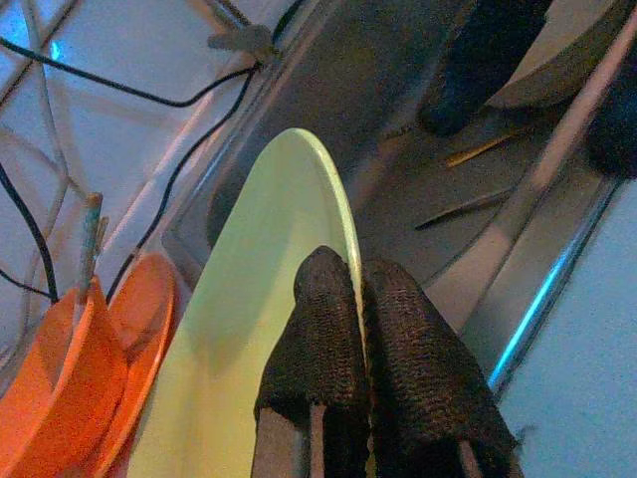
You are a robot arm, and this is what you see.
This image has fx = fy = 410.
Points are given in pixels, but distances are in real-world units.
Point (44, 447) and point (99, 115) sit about 0.355 m from each other.
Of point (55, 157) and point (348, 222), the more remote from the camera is point (55, 157).
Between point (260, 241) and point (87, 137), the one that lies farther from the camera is point (87, 137).
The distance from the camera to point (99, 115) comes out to 0.459 m.
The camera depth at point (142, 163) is 0.504 m.
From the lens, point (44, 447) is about 0.250 m away.
